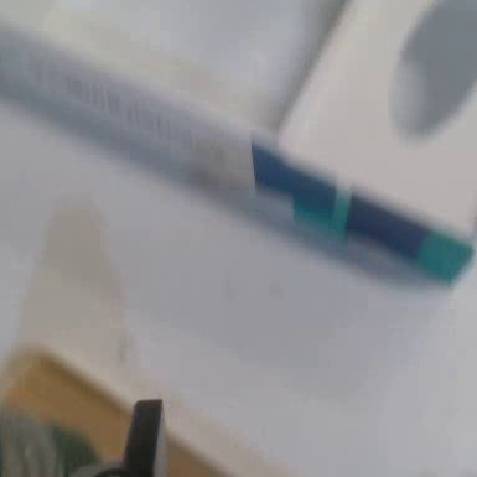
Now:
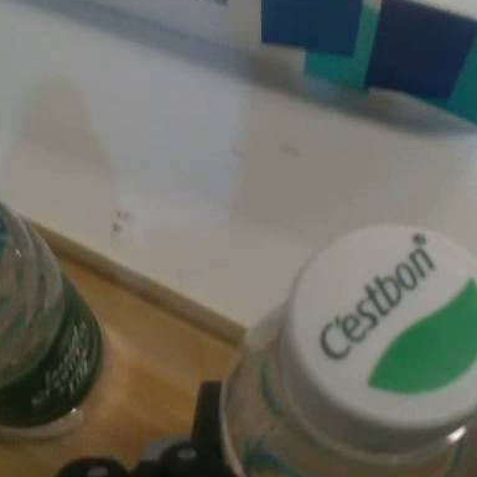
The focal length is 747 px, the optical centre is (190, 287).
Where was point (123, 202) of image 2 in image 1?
[127, 327]
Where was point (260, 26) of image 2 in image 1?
[255, 184]
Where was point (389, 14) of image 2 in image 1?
[361, 205]
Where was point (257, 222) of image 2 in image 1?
[240, 356]
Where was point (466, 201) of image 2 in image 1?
[423, 353]
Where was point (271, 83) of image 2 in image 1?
[264, 226]
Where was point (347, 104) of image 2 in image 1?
[329, 252]
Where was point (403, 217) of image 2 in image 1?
[367, 363]
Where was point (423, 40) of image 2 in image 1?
[390, 226]
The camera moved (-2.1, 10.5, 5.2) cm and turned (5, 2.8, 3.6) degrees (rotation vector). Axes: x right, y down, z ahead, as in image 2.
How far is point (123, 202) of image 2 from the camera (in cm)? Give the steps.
In image 1: (127, 327)
Lens distortion: small
Corrected for the turn = (127, 327) rotated by (-5, -2.8, -3.6) degrees = (94, 398)
Parallax in y = 398 - 202 = 196 px
Pixels from centre = 398 - 287 = 111 px
Depth = (focal length * move down - pixels from centre * move ahead) / parallax = (747 * 10.5 - 111 * 5.2) / 196 = (7843.5 - 577.2) / 196 = 7266.3 / 196 = 37.1 cm
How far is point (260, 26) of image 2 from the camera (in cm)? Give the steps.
In image 1: (255, 184)
Lens distortion: small
Corrected for the turn = (255, 184) rotated by (-5, -2.8, -3.6) degrees = (213, 247)
Parallax in y = 247 - 26 = 221 px
Pixels from centre = 247 - 287 = -40 px
Depth = (focal length * move down - pixels from centre * move ahead) / parallax = (747 * 10.5 - (-40) * 5.2) / 221 = (7843.5 - (-208)) / 221 = 8051.5 / 221 = 36.4 cm
